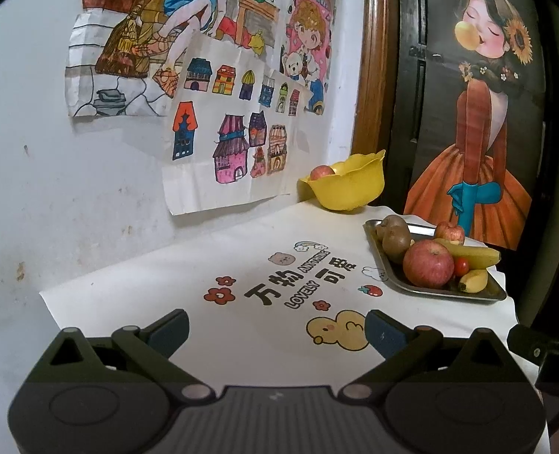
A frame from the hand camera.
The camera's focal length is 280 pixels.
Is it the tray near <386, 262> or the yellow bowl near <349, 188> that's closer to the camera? the tray
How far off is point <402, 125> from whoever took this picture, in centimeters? 88.6 cm
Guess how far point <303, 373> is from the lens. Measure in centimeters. 18.8 cm
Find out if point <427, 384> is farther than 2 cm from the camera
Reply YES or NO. YES
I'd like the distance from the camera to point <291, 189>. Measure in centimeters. 64.5 cm
